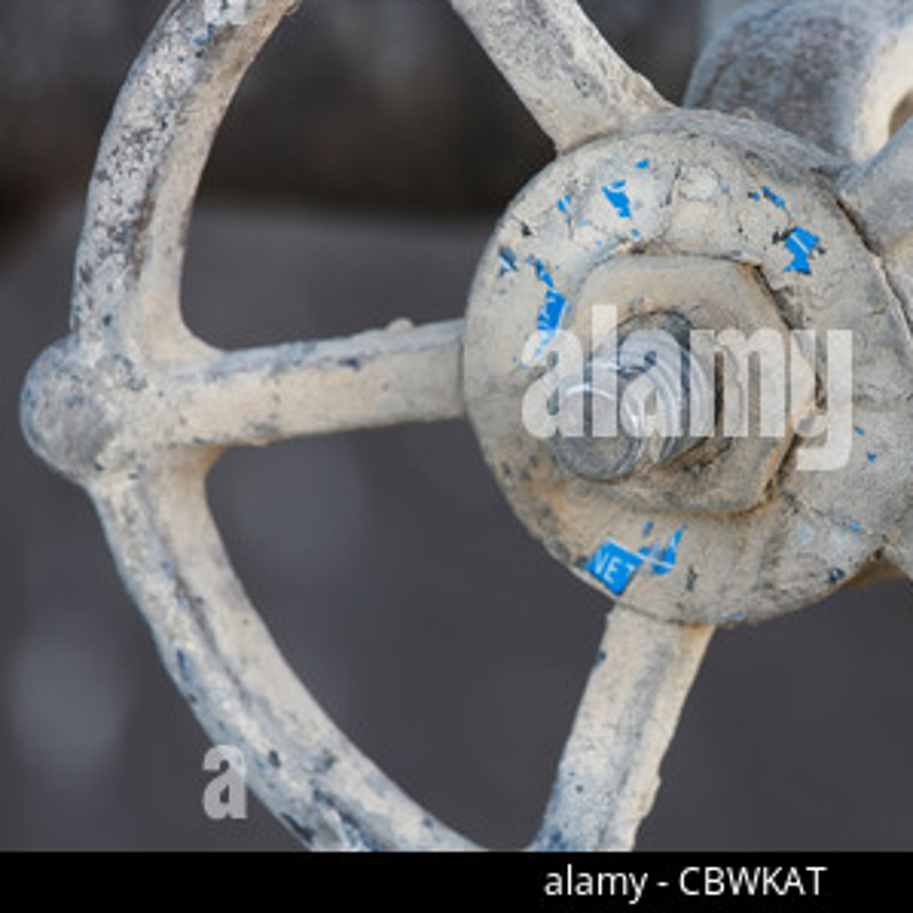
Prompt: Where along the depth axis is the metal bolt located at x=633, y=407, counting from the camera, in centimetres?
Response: Roughly 50.4 centimeters

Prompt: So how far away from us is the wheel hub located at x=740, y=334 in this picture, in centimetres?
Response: Roughly 52.5 centimeters

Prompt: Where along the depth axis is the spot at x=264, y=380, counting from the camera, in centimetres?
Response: Roughly 56.4 centimeters

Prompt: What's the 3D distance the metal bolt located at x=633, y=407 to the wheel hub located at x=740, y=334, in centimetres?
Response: Roughly 2.9 centimeters

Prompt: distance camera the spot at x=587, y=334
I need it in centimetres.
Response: Roughly 53.3 centimeters

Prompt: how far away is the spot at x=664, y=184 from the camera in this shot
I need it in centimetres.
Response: Roughly 52.8 centimeters

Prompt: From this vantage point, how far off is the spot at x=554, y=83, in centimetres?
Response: Roughly 53.1 centimeters

